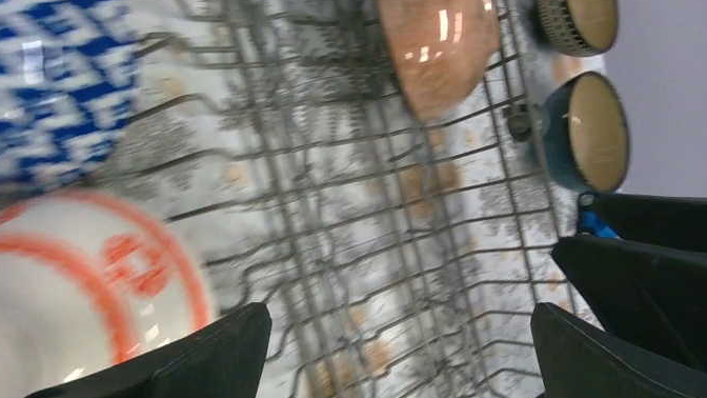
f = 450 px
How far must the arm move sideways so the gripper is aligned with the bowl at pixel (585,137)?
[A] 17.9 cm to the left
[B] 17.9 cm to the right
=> B
